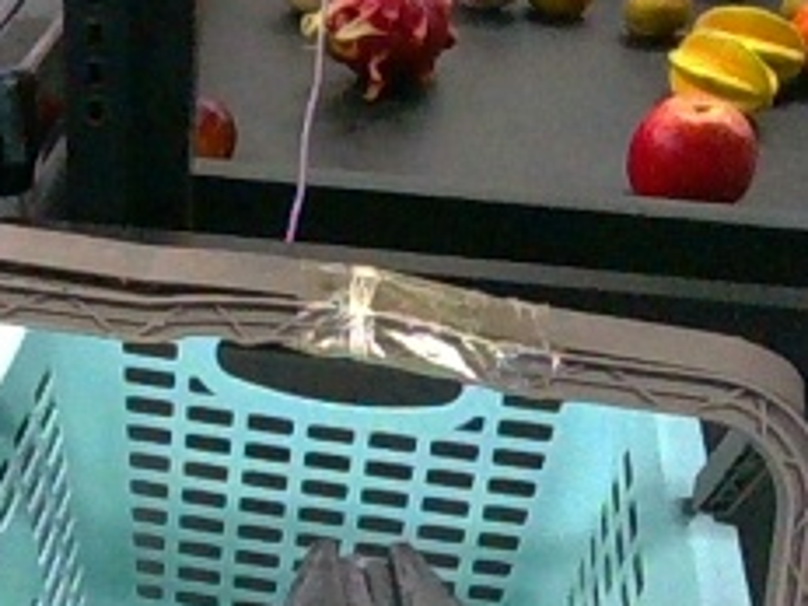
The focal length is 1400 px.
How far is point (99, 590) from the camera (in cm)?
68.9
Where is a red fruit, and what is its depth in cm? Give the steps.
Pixel: (690, 152)
Edge pixels: (632, 142), (757, 154)
Apparent span = √((757 - 632)² + (154 - 142)²) = 126 px
Physical span ≈ 9.3 cm
Distance = focal length × physical span / apparent span = 1400 × 9.3 / 126 = 103.3 cm
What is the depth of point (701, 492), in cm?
47.4
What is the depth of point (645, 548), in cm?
52.6
